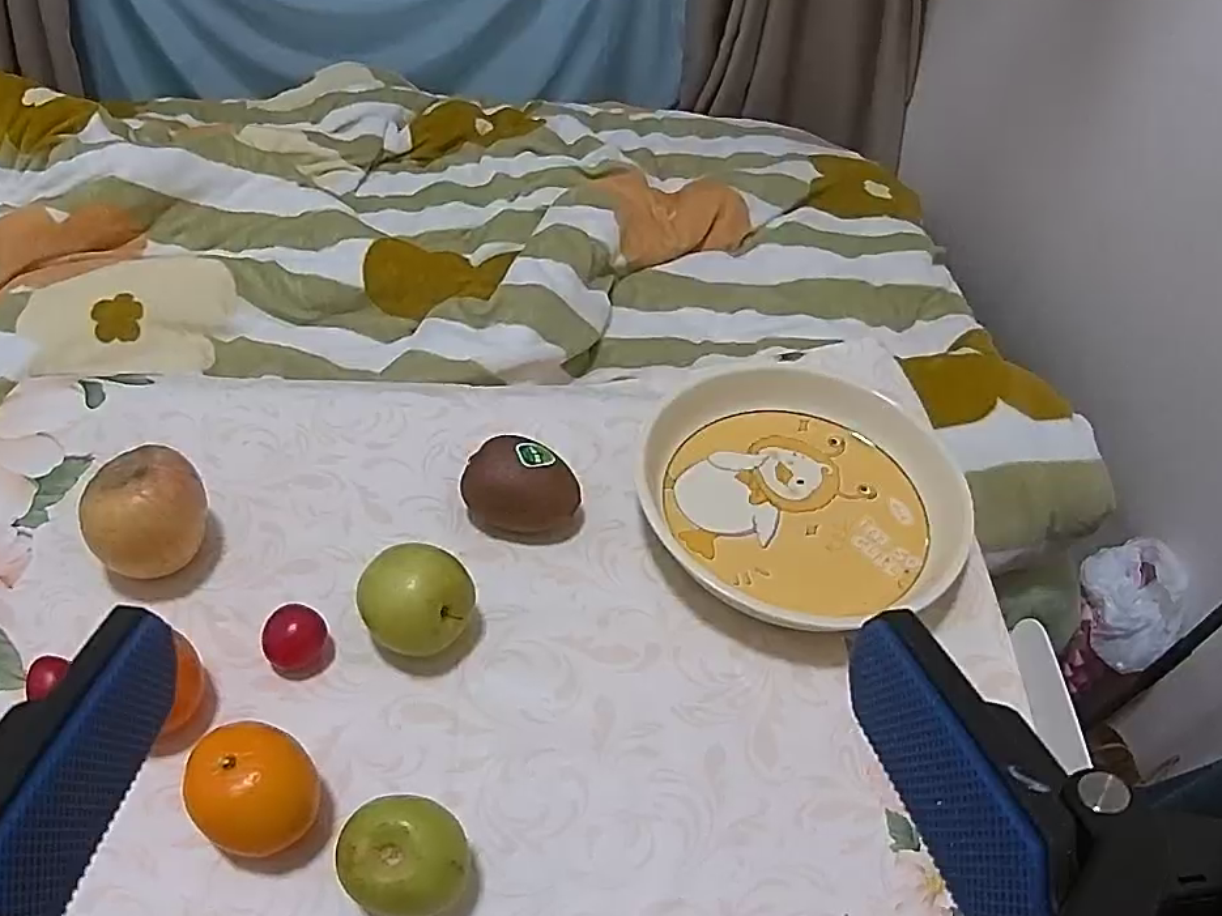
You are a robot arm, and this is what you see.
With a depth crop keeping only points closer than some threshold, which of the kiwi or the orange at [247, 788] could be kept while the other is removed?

The orange

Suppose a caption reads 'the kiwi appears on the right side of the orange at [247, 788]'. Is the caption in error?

No

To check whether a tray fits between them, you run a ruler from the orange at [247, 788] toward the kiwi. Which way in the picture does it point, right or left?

Right

